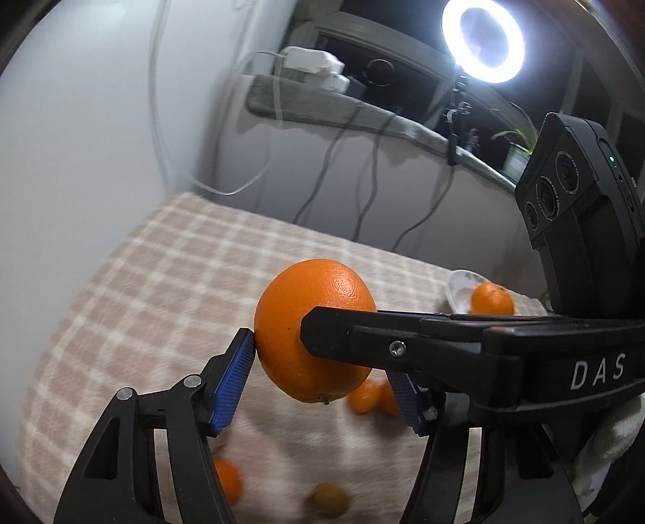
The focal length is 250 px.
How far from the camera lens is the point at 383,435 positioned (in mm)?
160

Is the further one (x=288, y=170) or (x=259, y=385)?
(x=288, y=170)

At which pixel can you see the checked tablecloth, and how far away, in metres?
(161,282), 0.206 metres

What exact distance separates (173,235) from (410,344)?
0.28 m

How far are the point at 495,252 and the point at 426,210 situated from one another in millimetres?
278

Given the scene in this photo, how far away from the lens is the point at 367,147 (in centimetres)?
43.8

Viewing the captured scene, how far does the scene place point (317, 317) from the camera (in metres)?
0.09

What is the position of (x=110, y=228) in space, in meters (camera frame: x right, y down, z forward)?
(-0.224, -0.043, 0.196)

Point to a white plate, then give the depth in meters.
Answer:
[460, 282], 0.324 meters

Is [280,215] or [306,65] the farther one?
[280,215]

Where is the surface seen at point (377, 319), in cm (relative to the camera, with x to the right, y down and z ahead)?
(1.9, 1.6, 7.5)

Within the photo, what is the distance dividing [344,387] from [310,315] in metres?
0.04

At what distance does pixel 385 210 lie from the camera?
0.53 metres

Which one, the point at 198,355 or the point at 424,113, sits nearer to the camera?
the point at 198,355

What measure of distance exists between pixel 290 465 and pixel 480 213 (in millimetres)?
625

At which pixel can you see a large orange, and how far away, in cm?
[290, 323], 10.2 cm

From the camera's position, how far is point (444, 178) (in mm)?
463

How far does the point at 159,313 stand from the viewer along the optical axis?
0.599 ft

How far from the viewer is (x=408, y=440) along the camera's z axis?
0.16 metres

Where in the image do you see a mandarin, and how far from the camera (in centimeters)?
[492, 298], 26.2 centimeters

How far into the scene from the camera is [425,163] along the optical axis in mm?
447
